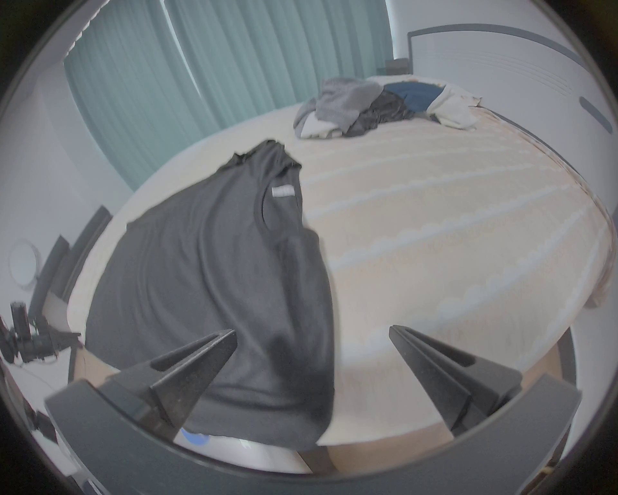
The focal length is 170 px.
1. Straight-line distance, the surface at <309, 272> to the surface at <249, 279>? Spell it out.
six centimetres
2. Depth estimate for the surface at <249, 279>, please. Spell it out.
sixteen centimetres
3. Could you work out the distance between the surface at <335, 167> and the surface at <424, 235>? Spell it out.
eighteen centimetres
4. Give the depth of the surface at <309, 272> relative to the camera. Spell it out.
fifteen centimetres
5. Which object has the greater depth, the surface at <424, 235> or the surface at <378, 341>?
the surface at <424, 235>
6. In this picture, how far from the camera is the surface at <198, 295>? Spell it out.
sixteen centimetres
